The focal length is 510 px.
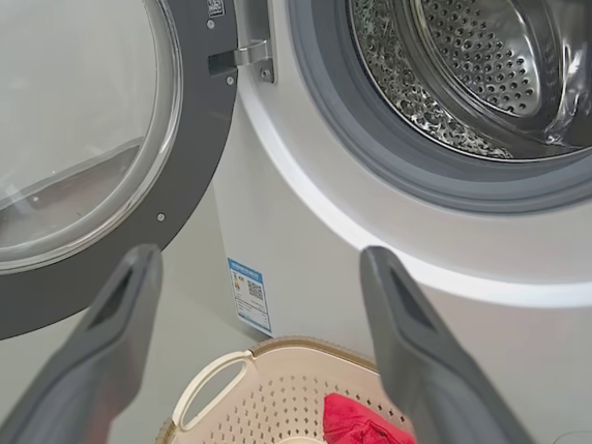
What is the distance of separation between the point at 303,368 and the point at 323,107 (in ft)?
0.865

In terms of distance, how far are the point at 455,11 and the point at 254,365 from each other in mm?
541

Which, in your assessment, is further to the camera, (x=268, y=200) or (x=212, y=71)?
(x=268, y=200)

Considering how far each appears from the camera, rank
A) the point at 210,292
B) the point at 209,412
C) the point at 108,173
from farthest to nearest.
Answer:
the point at 210,292 > the point at 209,412 > the point at 108,173

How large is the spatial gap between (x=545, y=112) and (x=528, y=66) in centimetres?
6.5

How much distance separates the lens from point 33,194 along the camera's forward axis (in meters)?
0.354

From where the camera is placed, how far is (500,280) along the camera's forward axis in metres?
0.448

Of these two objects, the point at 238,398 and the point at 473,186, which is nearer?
the point at 473,186

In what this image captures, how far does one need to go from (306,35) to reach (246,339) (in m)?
0.434

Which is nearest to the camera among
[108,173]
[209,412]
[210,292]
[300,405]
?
[108,173]

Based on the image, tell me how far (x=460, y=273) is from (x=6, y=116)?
38.9cm

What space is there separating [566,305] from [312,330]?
0.288 metres

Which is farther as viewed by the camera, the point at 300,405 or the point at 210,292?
the point at 210,292

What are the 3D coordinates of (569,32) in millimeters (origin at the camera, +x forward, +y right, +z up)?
(648, 332, 231)

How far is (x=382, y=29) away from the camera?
698 millimetres

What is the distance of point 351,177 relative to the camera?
49.8 cm

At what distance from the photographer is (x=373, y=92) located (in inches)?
20.28

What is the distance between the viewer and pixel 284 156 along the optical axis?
1.720ft

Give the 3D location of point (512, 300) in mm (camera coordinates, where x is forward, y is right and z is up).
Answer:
(433, 174, -64)

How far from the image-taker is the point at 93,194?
1.269ft

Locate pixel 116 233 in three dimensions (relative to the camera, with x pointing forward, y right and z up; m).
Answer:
(0.426, -0.155, -0.010)

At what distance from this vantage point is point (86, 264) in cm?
41.8

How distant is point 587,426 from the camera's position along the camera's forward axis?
44.3cm
